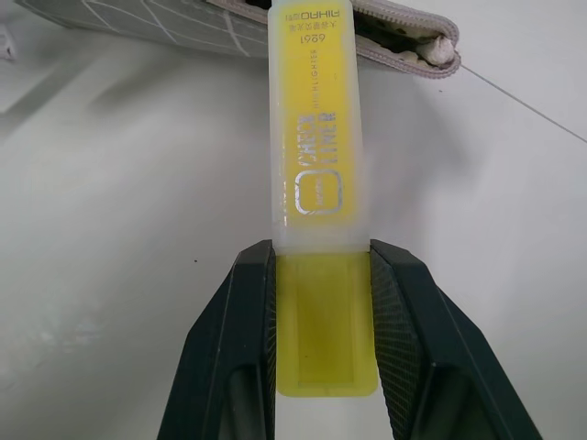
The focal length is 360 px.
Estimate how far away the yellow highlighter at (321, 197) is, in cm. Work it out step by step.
Physical span ≈ 2.3 cm
Endpoints: (272, 199), (364, 196)
Apparent span = √((364 - 272)² + (199 - 196)²) = 92 px
Depth = focal length · physical span / apparent span = 360 · 2.3 / 92 = 9.0 cm
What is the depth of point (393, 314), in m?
0.071
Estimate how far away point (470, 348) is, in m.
0.061
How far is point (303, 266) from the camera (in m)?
0.088
